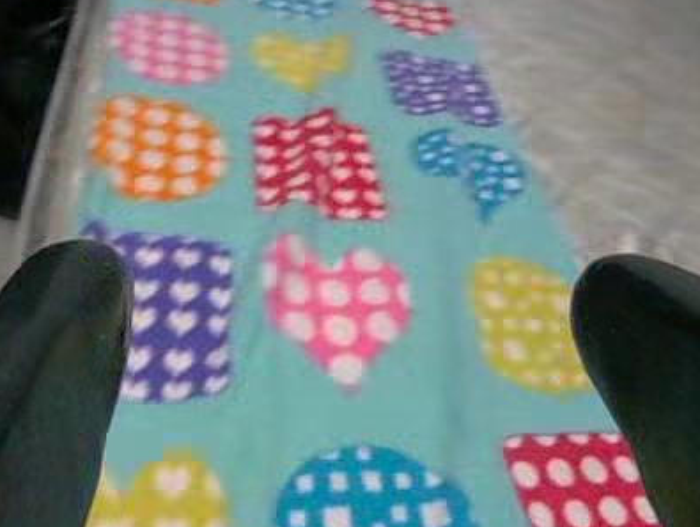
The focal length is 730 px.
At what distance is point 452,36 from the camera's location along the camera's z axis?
651 mm

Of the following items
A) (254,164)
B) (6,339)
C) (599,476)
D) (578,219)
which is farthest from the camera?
(578,219)

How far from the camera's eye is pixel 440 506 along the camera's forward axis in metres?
0.310

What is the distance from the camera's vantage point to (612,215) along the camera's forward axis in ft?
1.712

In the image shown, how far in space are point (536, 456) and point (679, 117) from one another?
463 millimetres

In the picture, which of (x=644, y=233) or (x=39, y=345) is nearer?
(x=39, y=345)

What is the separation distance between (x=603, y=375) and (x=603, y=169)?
19.71 inches

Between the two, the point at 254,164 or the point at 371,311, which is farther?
the point at 254,164

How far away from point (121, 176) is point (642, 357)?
0.347 m

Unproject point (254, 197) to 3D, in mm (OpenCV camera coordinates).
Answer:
(-54, -38, 412)

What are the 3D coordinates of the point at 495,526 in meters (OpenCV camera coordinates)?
(0.061, 0.110, 0.311)

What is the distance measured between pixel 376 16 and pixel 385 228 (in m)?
0.283

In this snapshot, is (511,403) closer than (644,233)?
Yes

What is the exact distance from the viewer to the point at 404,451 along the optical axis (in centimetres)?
32.4

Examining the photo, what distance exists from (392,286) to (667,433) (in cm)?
31.0

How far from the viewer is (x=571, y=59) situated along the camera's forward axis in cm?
70.4

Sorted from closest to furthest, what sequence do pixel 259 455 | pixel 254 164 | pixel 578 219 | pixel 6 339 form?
pixel 6 339, pixel 259 455, pixel 254 164, pixel 578 219

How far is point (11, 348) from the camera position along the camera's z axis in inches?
2.66

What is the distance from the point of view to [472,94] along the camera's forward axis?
582 mm

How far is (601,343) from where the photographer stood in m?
0.099

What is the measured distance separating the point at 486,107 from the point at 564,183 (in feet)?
0.297

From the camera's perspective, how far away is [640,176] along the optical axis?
57.7 cm

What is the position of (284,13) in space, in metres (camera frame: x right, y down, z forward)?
(-0.053, -0.204, 0.580)
